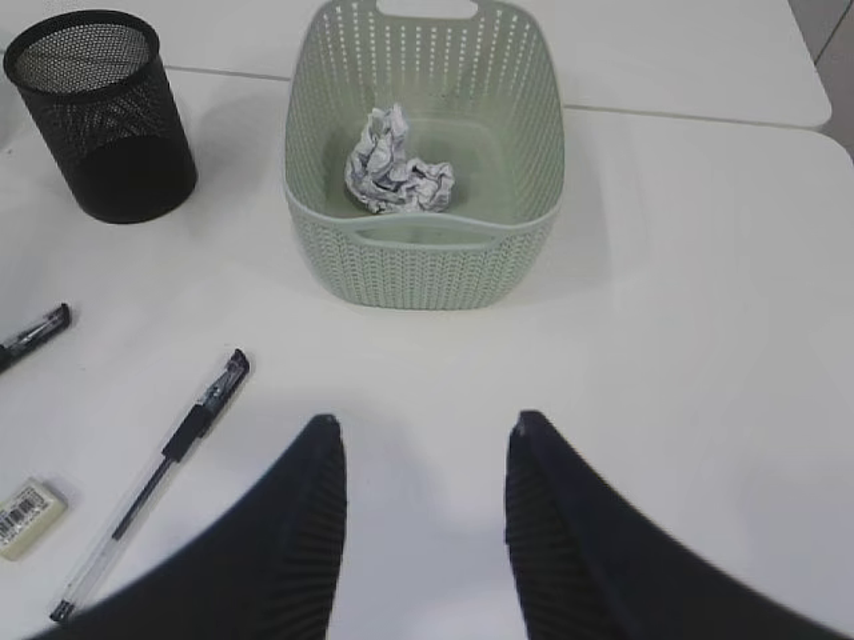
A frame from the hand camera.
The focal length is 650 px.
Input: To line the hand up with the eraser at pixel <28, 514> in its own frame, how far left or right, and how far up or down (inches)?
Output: 7.2 in left and 5.8 in down.
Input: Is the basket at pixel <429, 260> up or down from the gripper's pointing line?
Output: Down.
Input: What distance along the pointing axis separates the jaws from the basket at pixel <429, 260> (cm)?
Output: 21.5 cm.
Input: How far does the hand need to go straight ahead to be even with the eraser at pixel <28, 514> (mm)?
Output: 144 mm.
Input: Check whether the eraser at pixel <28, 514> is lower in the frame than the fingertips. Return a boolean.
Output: True.
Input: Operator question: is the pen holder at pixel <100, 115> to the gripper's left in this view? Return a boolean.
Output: True
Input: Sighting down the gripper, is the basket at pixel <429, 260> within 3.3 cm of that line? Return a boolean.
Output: False
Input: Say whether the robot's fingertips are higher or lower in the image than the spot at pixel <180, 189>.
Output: Lower.
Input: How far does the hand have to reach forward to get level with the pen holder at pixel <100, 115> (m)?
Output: 0.277 m.
